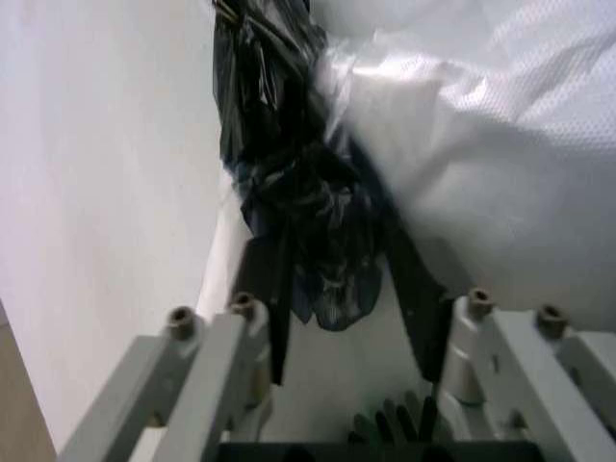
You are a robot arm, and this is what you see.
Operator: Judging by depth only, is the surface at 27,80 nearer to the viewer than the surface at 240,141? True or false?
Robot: False.
